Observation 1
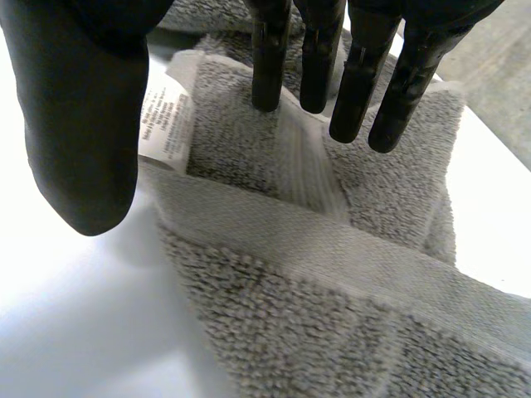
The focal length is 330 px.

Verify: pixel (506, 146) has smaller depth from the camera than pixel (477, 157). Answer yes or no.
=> no
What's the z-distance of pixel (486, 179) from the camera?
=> about 459mm
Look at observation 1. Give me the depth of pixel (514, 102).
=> about 578mm
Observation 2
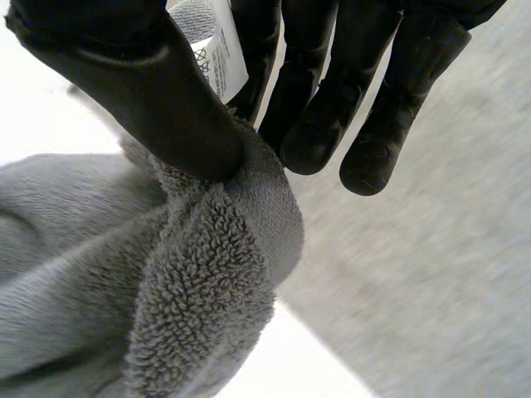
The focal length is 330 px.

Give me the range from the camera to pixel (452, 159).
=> about 605mm
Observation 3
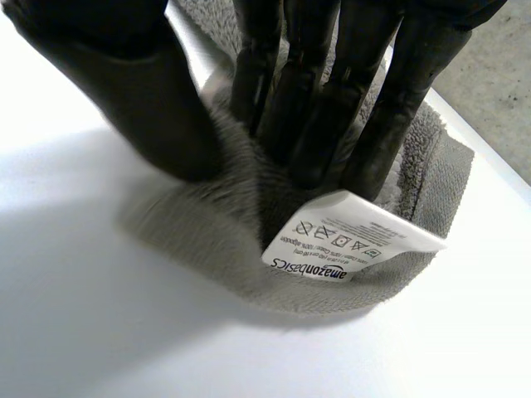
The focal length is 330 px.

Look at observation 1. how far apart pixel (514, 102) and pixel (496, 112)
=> about 29mm
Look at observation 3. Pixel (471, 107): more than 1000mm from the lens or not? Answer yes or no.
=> no
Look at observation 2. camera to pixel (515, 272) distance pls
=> about 571mm
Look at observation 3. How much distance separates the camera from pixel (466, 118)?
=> about 616mm
